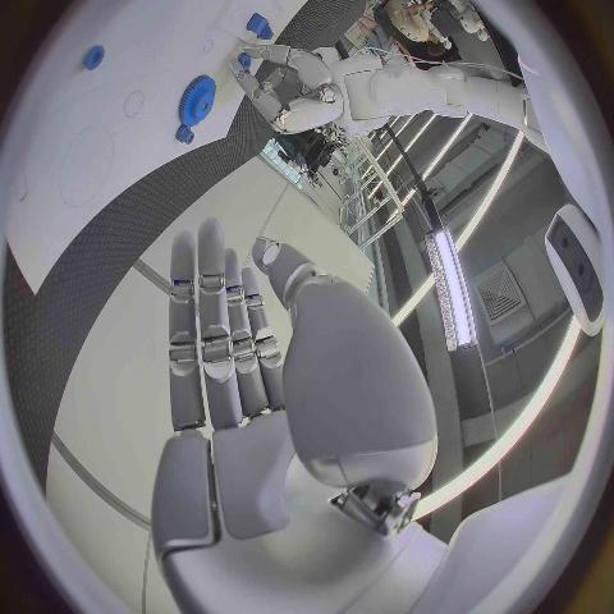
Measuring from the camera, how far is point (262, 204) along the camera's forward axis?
2.844 ft

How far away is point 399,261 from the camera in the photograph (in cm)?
211.2

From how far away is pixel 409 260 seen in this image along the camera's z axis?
1995 millimetres

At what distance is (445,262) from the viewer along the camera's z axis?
0.468 meters

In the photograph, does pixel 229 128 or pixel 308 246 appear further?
pixel 308 246

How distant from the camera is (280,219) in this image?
91.2 cm

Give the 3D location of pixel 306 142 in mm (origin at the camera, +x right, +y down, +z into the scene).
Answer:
(50, -1279, 1384)

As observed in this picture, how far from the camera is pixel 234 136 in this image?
31.2 centimetres

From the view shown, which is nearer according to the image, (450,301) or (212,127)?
(212,127)

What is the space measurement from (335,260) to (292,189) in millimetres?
439

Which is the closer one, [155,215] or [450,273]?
[155,215]

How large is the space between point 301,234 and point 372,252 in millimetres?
1634

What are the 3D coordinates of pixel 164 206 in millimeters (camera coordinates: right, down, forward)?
(-244, -144, 230)

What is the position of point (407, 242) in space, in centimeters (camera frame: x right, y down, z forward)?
(149.7, -73.0, 209.7)

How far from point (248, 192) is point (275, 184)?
0.530 ft

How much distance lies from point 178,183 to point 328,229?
904 millimetres

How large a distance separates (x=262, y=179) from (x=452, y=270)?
0.955 meters

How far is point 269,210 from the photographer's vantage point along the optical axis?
884 mm

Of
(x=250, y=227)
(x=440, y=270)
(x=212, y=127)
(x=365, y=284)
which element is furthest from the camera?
(x=365, y=284)

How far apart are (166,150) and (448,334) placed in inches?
29.28

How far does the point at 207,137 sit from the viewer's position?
0.223 m

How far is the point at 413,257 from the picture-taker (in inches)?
77.18

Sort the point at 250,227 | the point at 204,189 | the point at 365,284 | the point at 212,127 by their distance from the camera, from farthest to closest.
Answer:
the point at 365,284 > the point at 250,227 > the point at 204,189 > the point at 212,127
